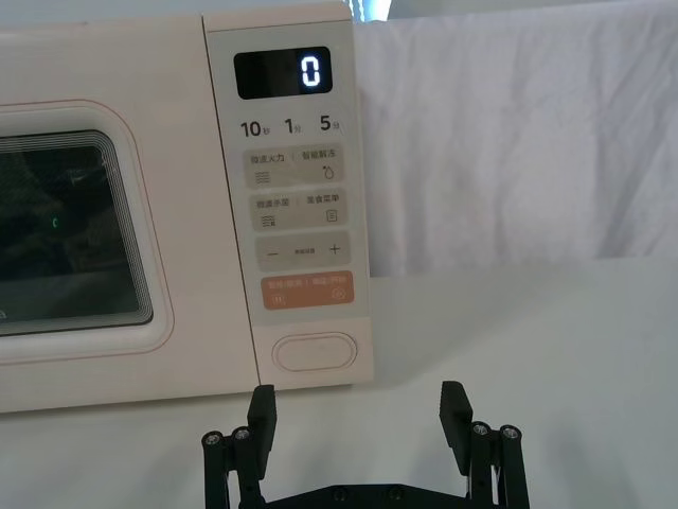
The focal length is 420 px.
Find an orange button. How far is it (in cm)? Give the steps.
Pixel: (323, 288)
Endpoints: (263, 294), (353, 286)
Size in the image = sqrt((353 - 263)^2 + (294 - 286)^2) = 90 px
Real size ≈ 5.8 cm
Distance = focal length * real size / size in the image = 420 * 5.8 / 90 = 27.1 cm
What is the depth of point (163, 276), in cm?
26.2
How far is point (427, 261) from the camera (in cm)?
60.2
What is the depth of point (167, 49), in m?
0.220
